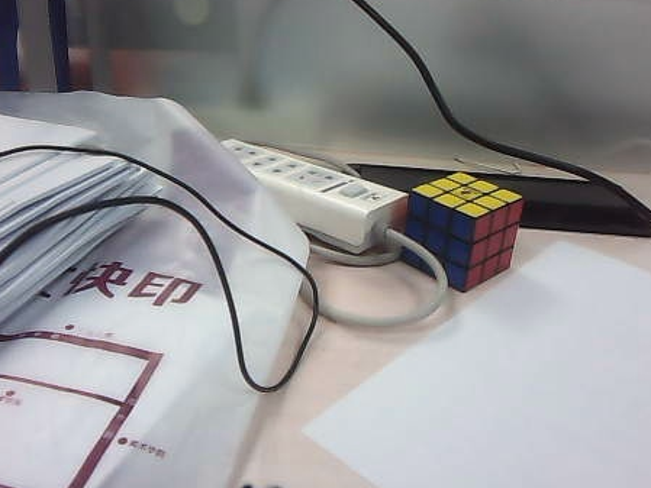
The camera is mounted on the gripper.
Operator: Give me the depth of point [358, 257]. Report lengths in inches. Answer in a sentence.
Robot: Along the camera's viewing axis, point [358, 257] is 19 in out.
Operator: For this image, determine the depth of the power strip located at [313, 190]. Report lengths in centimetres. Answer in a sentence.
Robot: Looking through the camera, the power strip located at [313, 190] is about 49 cm away.
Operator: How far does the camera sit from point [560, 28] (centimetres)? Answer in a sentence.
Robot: In this image, the depth of point [560, 28] is roughly 61 cm.
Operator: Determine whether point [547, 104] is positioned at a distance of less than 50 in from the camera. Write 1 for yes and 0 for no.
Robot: 1
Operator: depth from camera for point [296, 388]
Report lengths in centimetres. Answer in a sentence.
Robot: From the lens, point [296, 388] is about 36 cm away.
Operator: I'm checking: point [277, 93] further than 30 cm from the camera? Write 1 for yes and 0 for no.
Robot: 1
